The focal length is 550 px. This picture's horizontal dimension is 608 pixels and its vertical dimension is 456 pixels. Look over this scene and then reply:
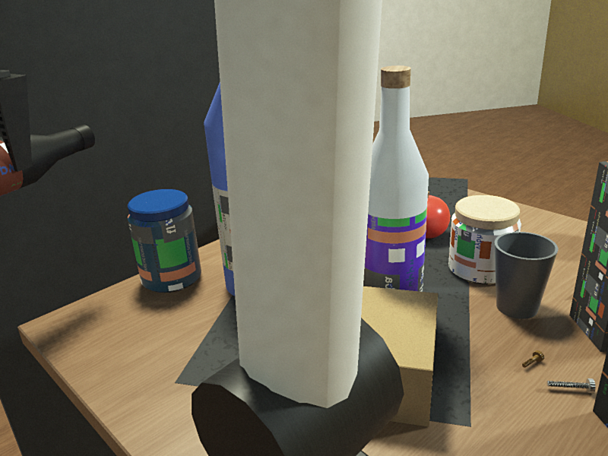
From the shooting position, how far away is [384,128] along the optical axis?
580 mm

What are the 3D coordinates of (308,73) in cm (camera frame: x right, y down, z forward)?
(0.2, -6.6, 23.8)

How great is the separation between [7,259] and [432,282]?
0.741 metres

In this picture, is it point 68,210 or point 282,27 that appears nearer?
point 282,27

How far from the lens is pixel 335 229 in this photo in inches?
11.03

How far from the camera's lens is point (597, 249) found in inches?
23.68

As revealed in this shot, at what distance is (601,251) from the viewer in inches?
23.41

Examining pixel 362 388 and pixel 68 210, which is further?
pixel 68 210

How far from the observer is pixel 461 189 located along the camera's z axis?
3.404 ft

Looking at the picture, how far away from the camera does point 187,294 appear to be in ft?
2.497

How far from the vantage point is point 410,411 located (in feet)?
1.723

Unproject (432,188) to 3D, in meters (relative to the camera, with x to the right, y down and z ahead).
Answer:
(0.243, -0.074, 1.048)

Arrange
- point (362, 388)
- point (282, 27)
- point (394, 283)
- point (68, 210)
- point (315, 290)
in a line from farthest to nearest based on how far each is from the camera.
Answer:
point (68, 210) > point (394, 283) > point (362, 388) > point (315, 290) > point (282, 27)

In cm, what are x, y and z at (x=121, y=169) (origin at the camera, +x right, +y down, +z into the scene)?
(-35.9, -11.6, 109.1)

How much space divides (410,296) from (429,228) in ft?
0.835

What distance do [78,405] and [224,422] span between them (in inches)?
12.85

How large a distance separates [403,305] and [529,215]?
1.456 ft

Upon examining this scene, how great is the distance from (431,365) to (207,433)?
0.222 metres

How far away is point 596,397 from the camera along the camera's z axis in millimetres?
526

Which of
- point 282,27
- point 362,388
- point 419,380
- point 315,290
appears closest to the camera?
point 282,27

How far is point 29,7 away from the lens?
2.944 feet

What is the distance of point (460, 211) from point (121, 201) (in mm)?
689

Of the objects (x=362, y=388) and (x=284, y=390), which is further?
(x=362, y=388)
